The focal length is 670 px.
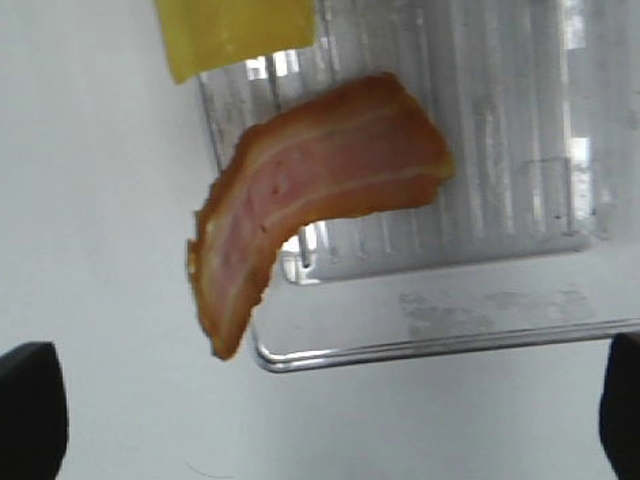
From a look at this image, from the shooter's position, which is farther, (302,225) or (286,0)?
(302,225)

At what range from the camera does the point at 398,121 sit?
231mm

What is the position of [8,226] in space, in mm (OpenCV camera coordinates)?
(-115, -5, 252)

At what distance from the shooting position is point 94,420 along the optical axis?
28.0cm

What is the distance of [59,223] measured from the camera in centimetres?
25.2

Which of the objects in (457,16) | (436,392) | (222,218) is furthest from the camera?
(436,392)

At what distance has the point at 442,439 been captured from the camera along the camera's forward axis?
279mm

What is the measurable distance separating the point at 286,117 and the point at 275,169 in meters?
0.02

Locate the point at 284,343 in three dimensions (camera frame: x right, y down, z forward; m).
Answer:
(-0.014, 0.041, 0.266)

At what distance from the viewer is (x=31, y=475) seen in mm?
110

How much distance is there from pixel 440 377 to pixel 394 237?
62 mm

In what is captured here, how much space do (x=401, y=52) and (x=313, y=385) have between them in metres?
0.13

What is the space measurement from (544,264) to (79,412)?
19.3 centimetres

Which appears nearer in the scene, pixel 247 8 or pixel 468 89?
pixel 247 8

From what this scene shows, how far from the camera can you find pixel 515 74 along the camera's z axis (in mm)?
230

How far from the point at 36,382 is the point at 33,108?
15.4 centimetres

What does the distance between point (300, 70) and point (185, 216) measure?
2.72 inches

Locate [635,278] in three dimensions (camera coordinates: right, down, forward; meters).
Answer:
(0.119, 0.014, 0.254)

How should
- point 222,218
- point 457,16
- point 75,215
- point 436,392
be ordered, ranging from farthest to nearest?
point 436,392 > point 75,215 > point 457,16 > point 222,218

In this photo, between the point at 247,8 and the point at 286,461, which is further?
the point at 286,461

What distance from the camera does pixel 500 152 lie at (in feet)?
0.78

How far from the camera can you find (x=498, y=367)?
268 millimetres

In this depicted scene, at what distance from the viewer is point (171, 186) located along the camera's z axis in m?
0.25
